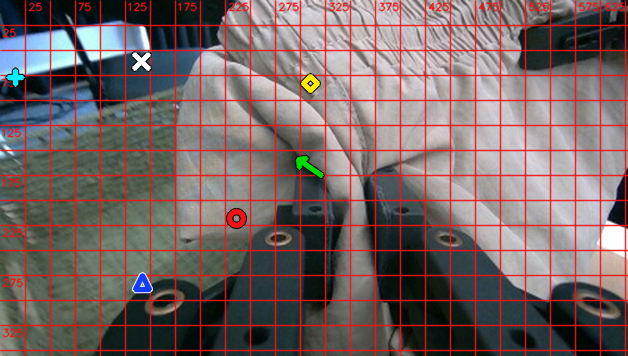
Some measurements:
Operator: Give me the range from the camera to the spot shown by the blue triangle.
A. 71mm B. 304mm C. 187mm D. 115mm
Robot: B. 304mm
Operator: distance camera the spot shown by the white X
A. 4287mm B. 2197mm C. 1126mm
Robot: C. 1126mm
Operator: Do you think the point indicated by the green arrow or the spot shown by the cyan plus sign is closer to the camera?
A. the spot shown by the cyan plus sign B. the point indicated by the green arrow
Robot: B. the point indicated by the green arrow
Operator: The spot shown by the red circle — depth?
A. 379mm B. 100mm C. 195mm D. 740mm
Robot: B. 100mm
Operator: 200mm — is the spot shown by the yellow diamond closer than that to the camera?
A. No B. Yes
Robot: B. Yes
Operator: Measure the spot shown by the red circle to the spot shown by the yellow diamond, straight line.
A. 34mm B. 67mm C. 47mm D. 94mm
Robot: C. 47mm
